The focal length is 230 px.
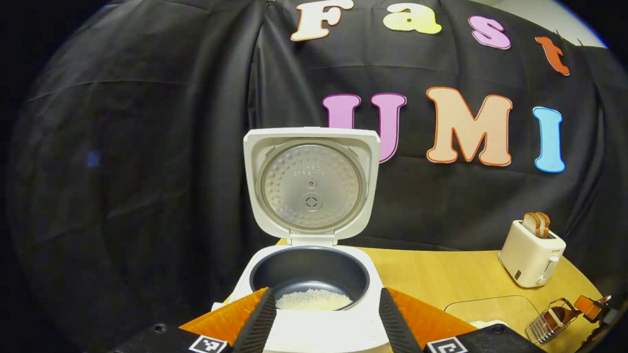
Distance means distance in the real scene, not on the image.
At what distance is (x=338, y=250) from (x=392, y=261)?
0.288 m

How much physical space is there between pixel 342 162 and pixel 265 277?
0.261 m

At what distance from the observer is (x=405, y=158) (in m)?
0.686

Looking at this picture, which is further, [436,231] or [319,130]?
[436,231]

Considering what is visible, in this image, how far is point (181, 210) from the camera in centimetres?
58.1

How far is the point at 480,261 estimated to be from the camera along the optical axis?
502 mm

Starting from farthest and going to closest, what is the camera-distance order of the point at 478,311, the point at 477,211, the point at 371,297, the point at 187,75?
the point at 477,211, the point at 187,75, the point at 478,311, the point at 371,297

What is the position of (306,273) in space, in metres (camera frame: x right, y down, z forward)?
(-0.018, 0.220, 0.407)

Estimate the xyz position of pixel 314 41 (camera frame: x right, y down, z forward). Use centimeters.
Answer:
(-1.2, -61.3, 72.9)

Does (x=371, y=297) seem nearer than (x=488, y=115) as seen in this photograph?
Yes

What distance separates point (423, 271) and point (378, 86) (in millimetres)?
674

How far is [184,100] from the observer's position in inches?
21.53

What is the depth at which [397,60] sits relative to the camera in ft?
2.047

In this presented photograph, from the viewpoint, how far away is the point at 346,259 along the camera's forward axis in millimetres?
375

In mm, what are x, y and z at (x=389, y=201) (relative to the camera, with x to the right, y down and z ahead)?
(262, 97, 729)

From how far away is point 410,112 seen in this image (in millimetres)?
646

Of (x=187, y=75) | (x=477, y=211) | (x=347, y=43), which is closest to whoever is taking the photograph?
(x=187, y=75)

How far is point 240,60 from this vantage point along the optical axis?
0.692 m

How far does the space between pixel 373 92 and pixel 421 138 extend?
0.239 meters

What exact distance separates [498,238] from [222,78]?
1.199 metres

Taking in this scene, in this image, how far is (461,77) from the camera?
55.2 centimetres

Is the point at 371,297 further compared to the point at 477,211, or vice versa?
the point at 477,211

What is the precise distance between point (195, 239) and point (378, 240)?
64.8 centimetres
